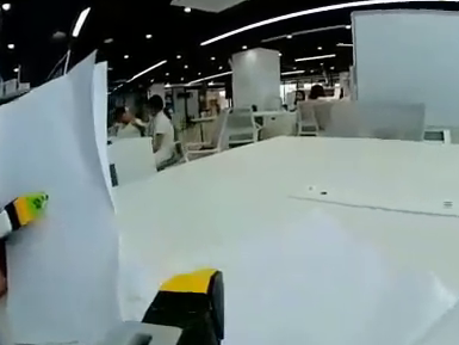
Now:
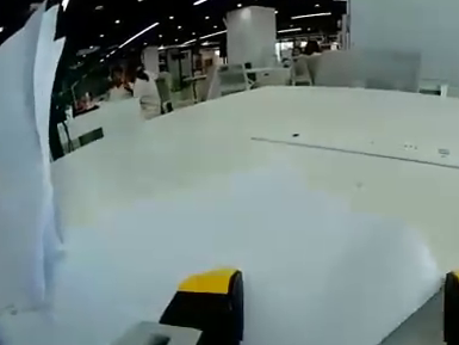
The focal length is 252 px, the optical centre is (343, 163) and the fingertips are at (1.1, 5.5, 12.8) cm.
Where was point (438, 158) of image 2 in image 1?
[445, 209]
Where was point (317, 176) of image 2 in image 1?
[351, 229]
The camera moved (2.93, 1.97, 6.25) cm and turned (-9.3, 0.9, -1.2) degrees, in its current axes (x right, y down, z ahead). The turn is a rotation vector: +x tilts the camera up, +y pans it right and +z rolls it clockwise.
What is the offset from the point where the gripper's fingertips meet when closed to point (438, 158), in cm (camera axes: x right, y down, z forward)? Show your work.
Same point in image 1: (445, 209)
Lens distortion: too large to triangulate
Depth by eye ≈ 28.4 cm
Right of the camera ≈ 11.2 cm
Down from the camera ≈ -0.6 cm
Offset = (right, down, depth) − fingertips = (11.2, -0.6, 28.4) − (1.1, 5.5, 12.8) = (10.1, -6.1, 15.6) cm
Would the fingertips close on that exact spot? no
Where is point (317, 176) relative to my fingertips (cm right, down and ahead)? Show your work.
Same point in image 1: (351, 229)
Lens distortion: small
Without the rotation = (351, 229) rotated by (9.3, -0.9, 1.2) degrees = (346, 187)
Shift in x = 346 − 317 = 29 px
Pixels from centre = 346 − 343 = 3 px
Depth = (focal length × move right − pixels from centre × move ahead) / shift = (252 × 2.93 − 3 × 6.25) / 29 = (738.36 − 18.75) / 29 = 719.61 / 29 = 24.8 cm
Right of the camera = (x − centre x) × depth / focal length = (317 − 343) × 24.8 / 252 = -2.6 cm
Down from the camera = (y − centre y) × depth / focal length = (176 − 163) × 24.8 / 252 = 1.3 cm
Offset = (right, down, depth) − fingertips = (-2.6, 1.3, 24.8) − (1.1, 5.5, 12.8) = (-3.7, -4.2, 12.0) cm
Would the fingertips close on that exact spot? no
